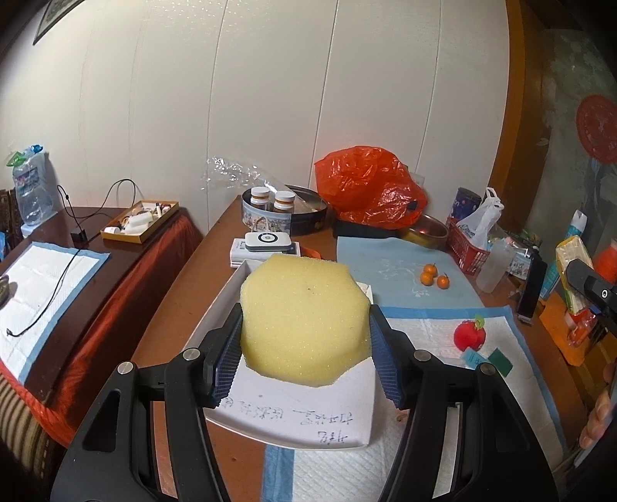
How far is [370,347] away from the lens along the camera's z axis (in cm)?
10.3

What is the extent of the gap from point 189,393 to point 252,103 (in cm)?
83.8

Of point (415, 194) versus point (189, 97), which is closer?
point (415, 194)

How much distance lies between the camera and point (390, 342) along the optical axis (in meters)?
0.082

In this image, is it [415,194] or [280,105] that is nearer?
[415,194]

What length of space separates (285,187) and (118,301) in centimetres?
57.1

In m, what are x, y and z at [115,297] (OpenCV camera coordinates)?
(-0.471, 0.111, 0.440)

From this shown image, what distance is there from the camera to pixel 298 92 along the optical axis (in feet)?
2.160

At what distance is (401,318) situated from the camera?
423mm

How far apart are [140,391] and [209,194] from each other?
0.895m

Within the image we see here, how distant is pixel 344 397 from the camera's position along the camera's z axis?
0.276 metres

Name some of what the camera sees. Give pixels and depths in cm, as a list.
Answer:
- crumpled orange plastic bag (370,189): 60.6 cm
- green leaf (479,320): 35.4 cm
- wooden counter (201,270): 46.0 cm

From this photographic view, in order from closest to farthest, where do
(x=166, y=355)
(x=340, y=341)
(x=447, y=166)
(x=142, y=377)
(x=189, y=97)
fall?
(x=142, y=377), (x=340, y=341), (x=166, y=355), (x=189, y=97), (x=447, y=166)

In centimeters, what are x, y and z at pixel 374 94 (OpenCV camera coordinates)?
(23.4, -53.6, 65.1)

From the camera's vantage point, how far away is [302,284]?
0.350 feet

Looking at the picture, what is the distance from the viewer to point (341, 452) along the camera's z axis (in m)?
0.209

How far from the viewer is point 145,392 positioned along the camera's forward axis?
0.190 feet

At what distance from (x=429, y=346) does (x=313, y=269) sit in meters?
0.371
